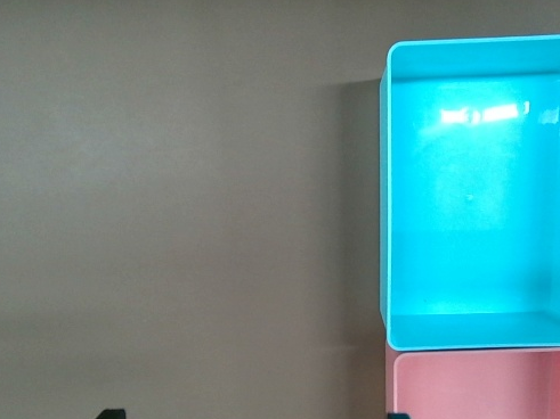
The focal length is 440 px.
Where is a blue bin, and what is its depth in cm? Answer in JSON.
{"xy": [503, 129], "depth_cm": 53.9}
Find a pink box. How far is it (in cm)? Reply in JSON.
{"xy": [518, 416], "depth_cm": 59.5}
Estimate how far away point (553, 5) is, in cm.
51.3
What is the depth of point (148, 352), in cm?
59.4
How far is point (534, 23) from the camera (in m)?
0.517
